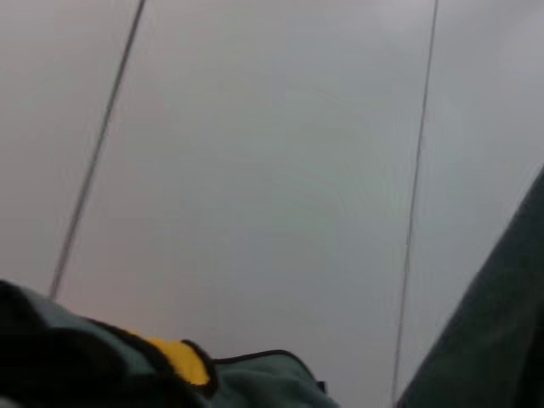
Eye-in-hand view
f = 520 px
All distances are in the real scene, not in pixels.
A straight line from point column 337, row 75 to point column 416, row 141 would be 7 inches long.
From point column 150, row 277 to point column 19, row 150 it is 6 inches.
The camera sees point column 527, row 100 at a depth of 38 inches.
The camera sees point column 19, row 150 at a depth of 17 inches.
Point column 150, row 277 is at a depth of 19 inches.
The distance between the camera and point column 337, row 75 comes out to 26 inches.
The range from the camera to point column 416, row 141 is 30 inches.
